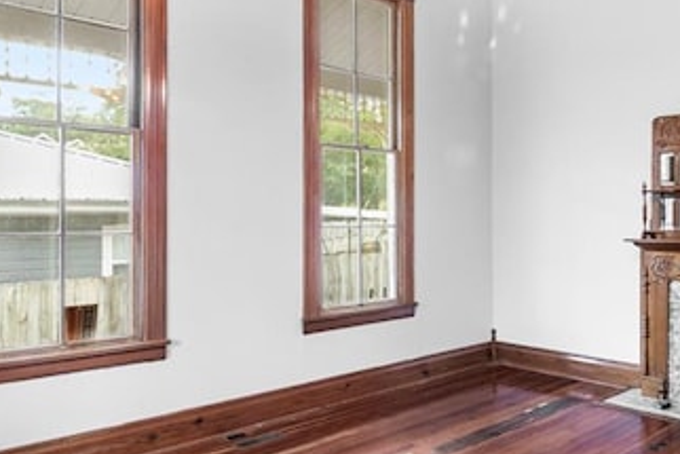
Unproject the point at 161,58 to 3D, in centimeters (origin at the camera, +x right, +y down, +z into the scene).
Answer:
(-99, -97, 411)

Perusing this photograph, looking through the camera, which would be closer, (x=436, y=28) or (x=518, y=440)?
(x=518, y=440)

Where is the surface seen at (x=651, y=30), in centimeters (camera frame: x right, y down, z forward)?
(230, -146, 467)

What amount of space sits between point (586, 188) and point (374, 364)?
7.02ft

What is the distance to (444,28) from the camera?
18.0 ft

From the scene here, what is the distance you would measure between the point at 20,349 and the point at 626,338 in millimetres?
3927

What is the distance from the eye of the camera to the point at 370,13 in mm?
5146

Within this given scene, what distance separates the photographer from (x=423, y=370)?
5.33 m

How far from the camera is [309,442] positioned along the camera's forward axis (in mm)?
4154

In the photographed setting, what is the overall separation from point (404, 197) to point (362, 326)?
3.44ft

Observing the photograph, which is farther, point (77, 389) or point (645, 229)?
point (645, 229)

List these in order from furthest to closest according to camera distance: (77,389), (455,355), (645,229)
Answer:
(455,355)
(645,229)
(77,389)

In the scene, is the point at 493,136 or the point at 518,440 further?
the point at 493,136

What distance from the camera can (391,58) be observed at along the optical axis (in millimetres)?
5240

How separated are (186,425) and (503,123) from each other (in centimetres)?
345

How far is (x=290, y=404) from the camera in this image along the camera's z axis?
4615 millimetres

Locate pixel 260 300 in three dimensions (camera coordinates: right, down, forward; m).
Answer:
(-0.48, 0.47, 4.51)

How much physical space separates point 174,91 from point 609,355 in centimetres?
362

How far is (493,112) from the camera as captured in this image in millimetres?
5843

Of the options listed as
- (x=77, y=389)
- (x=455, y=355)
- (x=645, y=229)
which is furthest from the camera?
(x=455, y=355)

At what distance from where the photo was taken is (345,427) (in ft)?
14.4

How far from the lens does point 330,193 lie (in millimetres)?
4938

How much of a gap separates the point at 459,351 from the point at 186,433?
234cm
